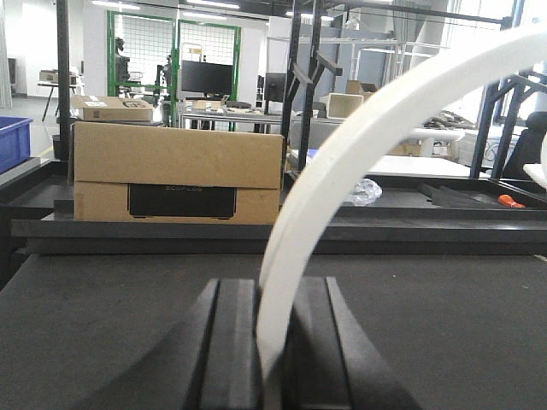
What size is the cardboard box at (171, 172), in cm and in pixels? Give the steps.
Actual size ≈ 44.4 cm
Edge pixels: (74, 171), (279, 175)
Size in pixels = √((279 − 74)² + (175 − 171)²) = 205 px
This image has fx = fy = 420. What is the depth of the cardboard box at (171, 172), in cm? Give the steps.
Distance = focal length × actual size / size in pixels = 420 × 44.4 / 205 = 91.0 cm
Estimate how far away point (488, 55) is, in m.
0.077
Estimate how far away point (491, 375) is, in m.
0.657
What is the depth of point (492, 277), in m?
0.999
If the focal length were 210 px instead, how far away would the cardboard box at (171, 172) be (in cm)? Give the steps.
Distance = focal length × actual size / size in pixels = 210 × 44.4 / 205 = 45.5 cm
